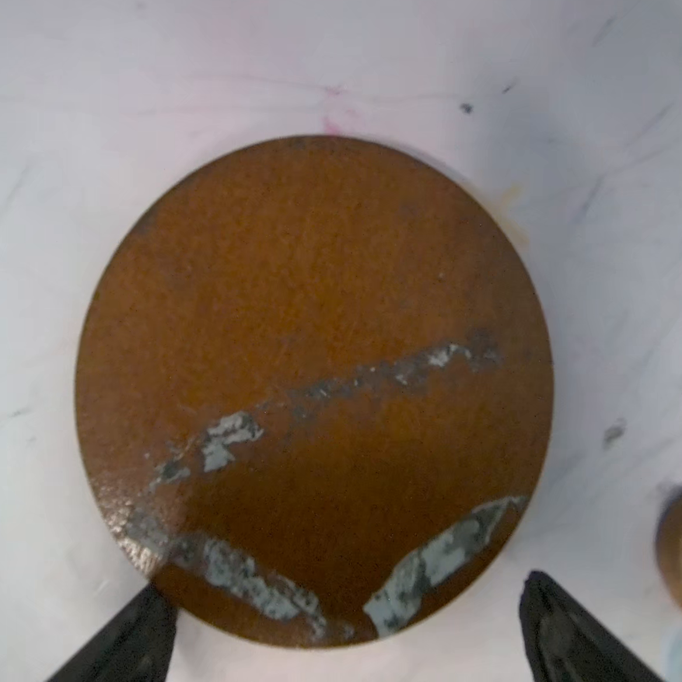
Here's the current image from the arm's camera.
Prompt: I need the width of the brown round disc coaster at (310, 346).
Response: 11.2 centimeters

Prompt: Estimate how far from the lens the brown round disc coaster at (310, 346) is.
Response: 9.2 centimeters

